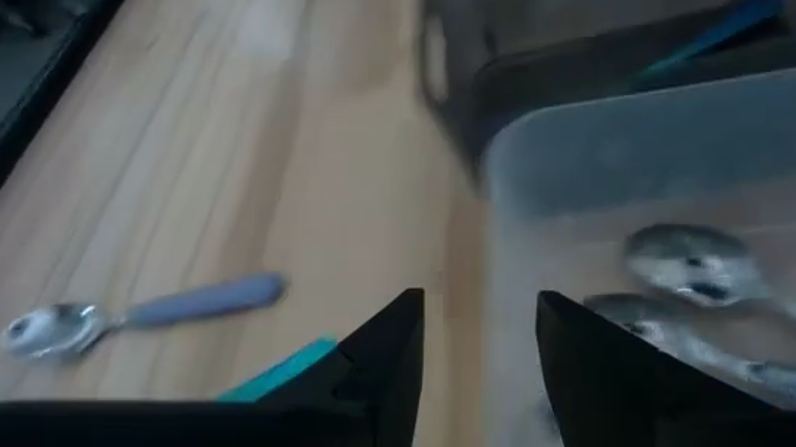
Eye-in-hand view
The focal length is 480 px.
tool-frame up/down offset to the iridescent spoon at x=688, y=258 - Down by 2.3 cm
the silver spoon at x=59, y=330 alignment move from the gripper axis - Left by 22.8 cm, down by 8.6 cm
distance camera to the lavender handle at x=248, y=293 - 25.6 cm
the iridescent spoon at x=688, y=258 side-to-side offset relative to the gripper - Right by 9.3 cm
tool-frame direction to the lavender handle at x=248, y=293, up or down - Down
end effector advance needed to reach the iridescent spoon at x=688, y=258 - 9.0 cm
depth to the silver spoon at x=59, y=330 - 26.4 cm
